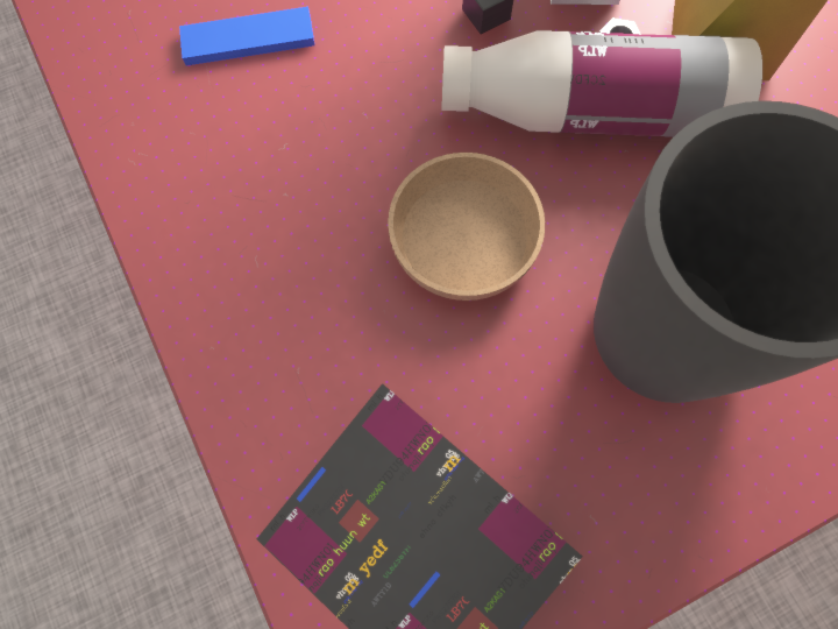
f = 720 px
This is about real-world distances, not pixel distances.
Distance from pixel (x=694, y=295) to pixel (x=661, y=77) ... 6.0 in
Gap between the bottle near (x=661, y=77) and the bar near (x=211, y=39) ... 2.9 in
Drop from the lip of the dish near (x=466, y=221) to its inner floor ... 0.6 in
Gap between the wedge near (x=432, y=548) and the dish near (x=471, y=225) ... 2.0 in
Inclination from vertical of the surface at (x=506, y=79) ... 51°
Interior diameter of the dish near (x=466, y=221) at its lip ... 2.7 in
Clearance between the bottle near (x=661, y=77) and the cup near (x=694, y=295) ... 2.2 in
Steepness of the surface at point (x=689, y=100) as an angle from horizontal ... 51°
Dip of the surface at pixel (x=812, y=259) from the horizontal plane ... 85°
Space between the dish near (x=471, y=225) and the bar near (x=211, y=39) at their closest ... 4.0 in
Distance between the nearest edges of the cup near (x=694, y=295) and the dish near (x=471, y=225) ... 1.2 in
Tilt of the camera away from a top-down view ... 18°
